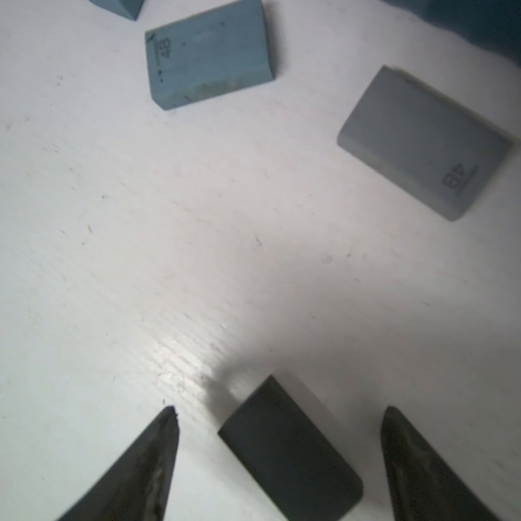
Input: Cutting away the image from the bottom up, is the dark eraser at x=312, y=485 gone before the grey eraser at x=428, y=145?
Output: yes
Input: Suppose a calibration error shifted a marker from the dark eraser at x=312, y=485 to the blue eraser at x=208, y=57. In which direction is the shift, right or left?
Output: left
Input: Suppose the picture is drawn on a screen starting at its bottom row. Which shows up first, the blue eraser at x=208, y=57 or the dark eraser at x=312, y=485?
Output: the dark eraser
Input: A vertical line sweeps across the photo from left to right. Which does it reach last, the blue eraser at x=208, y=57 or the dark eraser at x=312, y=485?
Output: the dark eraser
